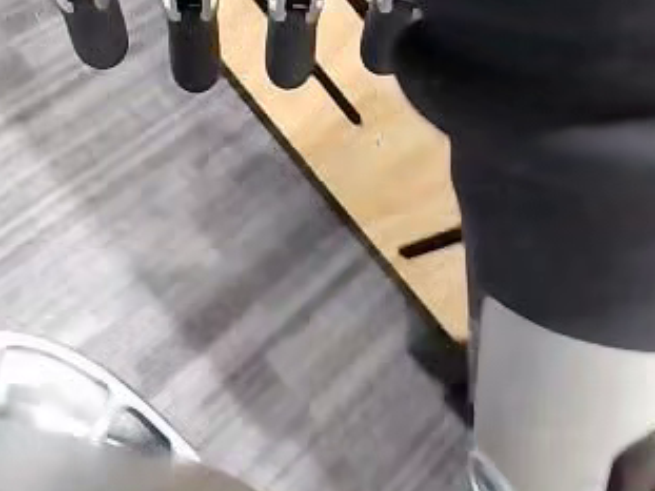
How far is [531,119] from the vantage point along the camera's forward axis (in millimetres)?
64

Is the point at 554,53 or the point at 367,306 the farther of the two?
the point at 367,306

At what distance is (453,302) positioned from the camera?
668 millimetres

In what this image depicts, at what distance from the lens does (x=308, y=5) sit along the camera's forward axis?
166 mm

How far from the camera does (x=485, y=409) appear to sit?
3.88 inches

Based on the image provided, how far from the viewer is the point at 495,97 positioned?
6.6 cm

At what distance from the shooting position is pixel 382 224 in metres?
0.642

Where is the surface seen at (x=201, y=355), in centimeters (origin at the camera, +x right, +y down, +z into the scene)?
(-12.6, 10.8, 62.2)

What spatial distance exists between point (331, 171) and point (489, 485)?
550 millimetres

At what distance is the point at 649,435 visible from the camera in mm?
86

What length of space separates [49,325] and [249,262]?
20.7cm

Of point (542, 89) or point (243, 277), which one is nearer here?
point (542, 89)

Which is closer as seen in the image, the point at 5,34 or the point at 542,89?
the point at 542,89

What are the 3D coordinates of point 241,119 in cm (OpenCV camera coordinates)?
(-9.7, -14.0, 69.5)

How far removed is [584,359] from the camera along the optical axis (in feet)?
0.267

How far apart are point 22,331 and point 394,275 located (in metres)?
0.394

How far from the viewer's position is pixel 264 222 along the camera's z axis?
67.8cm

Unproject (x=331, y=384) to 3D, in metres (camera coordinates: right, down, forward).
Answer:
(0.003, 0.145, 0.670)

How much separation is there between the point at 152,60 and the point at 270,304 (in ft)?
0.957

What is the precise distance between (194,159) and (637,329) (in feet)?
2.037

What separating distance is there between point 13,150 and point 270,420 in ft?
1.204
